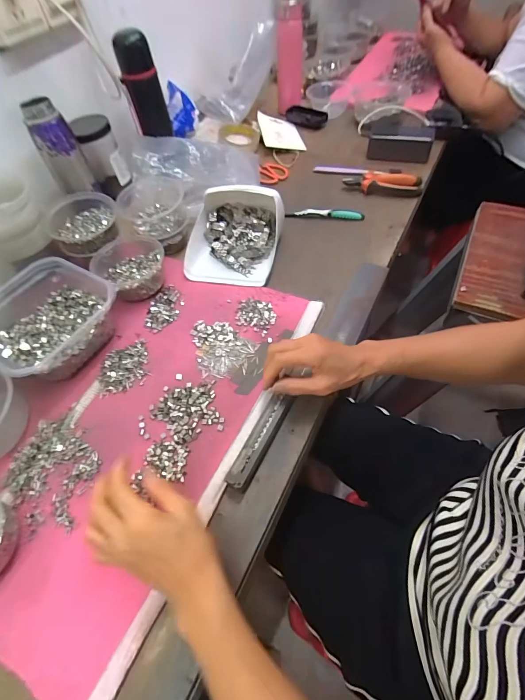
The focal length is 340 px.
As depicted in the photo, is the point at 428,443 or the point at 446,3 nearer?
the point at 428,443

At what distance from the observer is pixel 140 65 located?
0.617m

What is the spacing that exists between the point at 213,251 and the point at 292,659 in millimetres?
943

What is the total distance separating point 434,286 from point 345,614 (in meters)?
0.736

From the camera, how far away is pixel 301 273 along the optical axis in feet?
1.851

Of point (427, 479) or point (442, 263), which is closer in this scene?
point (427, 479)

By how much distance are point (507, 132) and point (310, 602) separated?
1.125m

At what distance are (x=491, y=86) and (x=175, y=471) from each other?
1111mm

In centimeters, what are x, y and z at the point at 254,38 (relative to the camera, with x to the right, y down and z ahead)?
(-1.9, -72.6, 79.3)

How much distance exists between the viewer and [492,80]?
0.818m

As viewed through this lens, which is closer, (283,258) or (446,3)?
(283,258)

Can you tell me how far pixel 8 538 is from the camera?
0.347m

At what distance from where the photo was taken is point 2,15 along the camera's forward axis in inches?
19.71

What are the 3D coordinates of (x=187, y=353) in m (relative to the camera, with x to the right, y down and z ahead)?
(-0.110, 0.005, 0.495)

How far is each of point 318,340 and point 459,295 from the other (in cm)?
32.8

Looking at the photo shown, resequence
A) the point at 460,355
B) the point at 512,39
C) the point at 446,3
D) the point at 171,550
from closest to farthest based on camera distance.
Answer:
1. the point at 171,550
2. the point at 460,355
3. the point at 512,39
4. the point at 446,3

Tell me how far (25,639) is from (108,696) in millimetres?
97

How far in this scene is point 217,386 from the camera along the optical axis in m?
0.460

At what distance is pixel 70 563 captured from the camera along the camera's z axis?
361 mm

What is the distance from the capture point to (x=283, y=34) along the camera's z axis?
0.815 metres

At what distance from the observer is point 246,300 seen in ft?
1.763

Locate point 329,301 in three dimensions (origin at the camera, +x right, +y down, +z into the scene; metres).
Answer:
(0.106, -0.078, 0.540)

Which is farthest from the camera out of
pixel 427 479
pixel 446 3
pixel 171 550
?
pixel 446 3
